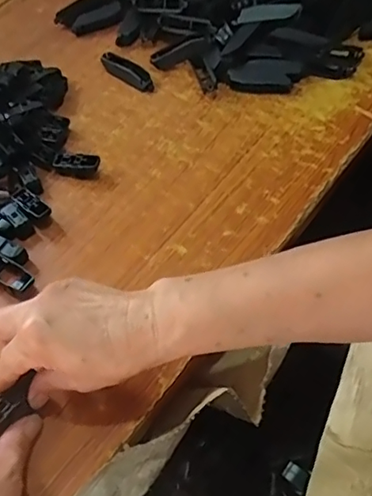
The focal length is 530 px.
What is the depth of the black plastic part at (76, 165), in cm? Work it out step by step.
Opposite edges: (52, 161), (99, 167)
Physical span ≈ 4.8 cm
Span in the image = √((99 - 52)² + (167 - 161)²) = 47 px
Distance from the camera = focal length · physical span / span in the image = 530 · 4.8 / 47 = 54.1 cm
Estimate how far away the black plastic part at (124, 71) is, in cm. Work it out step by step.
Opposite edges: (100, 57), (154, 88)
Physical span ≈ 7.1 cm
Span in the image = √((154 - 100)² + (88 - 57)²) = 62 px
Distance from the camera = focal length · physical span / span in the image = 530 · 7.1 / 62 = 60.7 cm
